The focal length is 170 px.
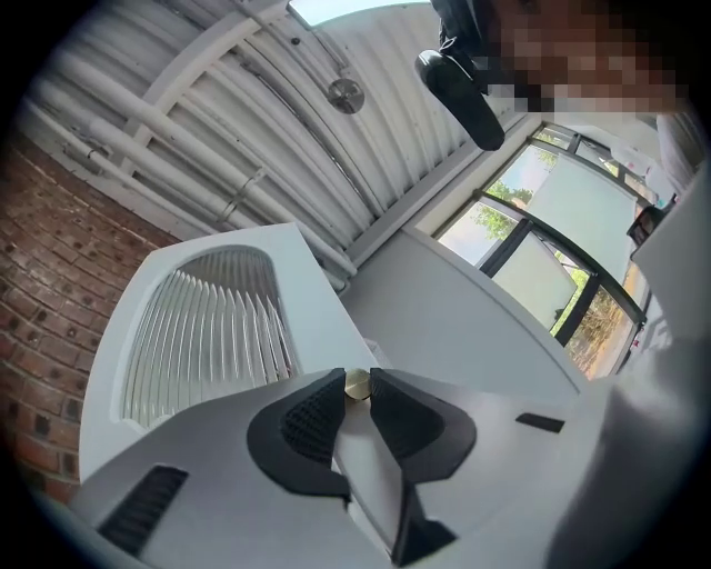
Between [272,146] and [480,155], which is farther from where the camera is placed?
[480,155]

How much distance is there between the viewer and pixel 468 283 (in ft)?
3.505

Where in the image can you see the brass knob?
[357, 385]

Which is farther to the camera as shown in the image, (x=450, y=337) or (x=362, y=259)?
(x=362, y=259)

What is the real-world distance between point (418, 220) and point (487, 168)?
1.179m

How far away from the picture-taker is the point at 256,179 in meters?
0.691

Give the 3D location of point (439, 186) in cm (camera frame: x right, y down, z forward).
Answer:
(83.9, -99.4, 143.2)

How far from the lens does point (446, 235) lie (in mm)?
1648

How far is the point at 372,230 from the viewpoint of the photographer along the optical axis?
5.210ft

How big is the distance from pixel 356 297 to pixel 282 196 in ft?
3.381

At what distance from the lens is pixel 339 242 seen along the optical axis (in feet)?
5.304

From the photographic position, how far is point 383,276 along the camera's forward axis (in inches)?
57.35

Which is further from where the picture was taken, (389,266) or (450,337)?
(389,266)

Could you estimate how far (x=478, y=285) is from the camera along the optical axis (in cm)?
102.5

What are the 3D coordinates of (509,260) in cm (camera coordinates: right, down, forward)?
(140.2, -22.7, 120.5)

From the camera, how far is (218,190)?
714mm

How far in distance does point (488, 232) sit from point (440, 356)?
135.2 centimetres

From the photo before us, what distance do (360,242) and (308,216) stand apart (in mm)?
556
